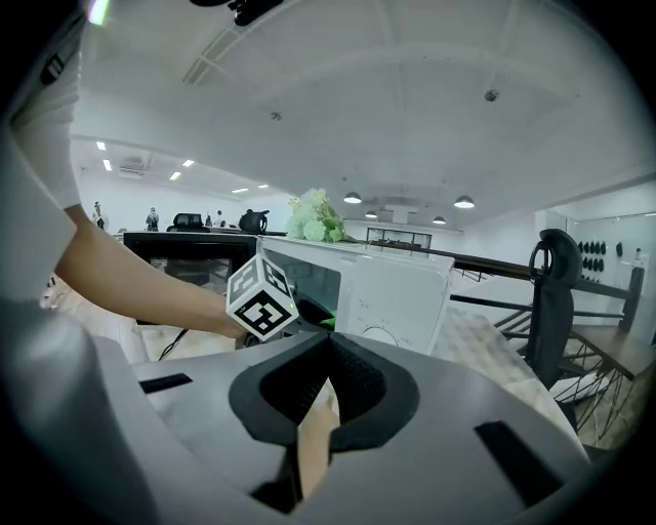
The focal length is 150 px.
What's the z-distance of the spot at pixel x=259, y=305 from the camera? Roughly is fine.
Its depth is about 7 in.

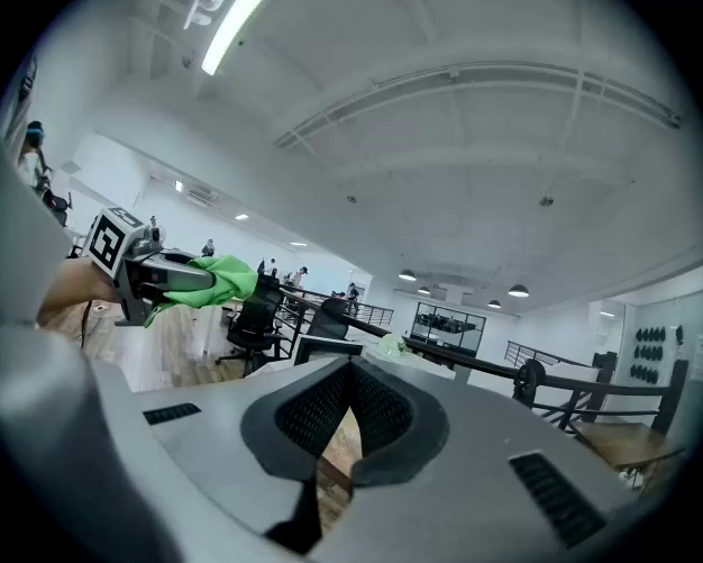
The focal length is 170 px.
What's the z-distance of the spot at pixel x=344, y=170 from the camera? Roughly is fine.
Its depth is about 117 in.

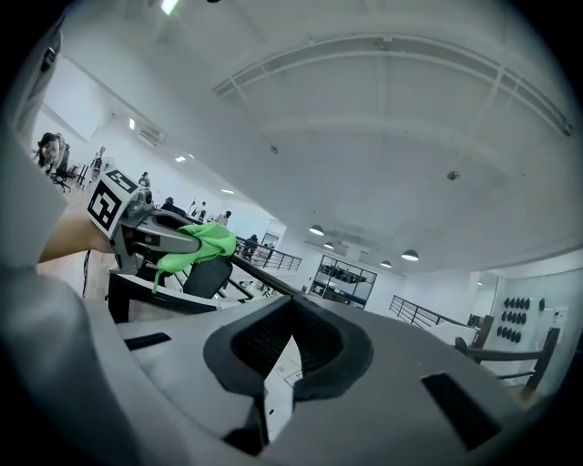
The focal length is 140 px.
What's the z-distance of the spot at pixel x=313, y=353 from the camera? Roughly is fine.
Its depth is about 3 in.

